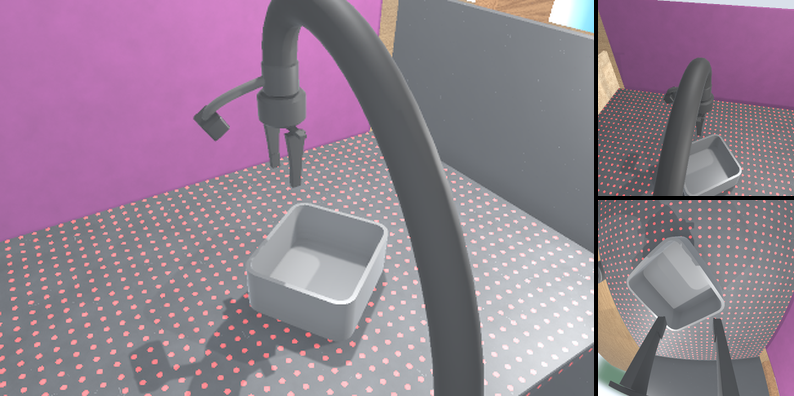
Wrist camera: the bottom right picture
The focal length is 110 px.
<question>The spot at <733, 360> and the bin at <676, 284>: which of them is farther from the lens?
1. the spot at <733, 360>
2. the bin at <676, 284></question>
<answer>1. the spot at <733, 360></answer>
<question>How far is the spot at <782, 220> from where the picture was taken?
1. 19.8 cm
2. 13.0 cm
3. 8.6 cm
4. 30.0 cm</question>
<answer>1. 19.8 cm</answer>
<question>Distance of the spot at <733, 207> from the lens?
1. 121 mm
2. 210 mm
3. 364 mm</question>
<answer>2. 210 mm</answer>
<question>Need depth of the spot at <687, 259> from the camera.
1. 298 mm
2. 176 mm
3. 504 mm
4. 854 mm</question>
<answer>1. 298 mm</answer>
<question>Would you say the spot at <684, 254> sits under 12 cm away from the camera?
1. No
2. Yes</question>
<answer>1. No</answer>
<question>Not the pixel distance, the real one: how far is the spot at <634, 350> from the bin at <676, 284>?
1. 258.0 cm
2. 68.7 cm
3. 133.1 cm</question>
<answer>1. 258.0 cm</answer>
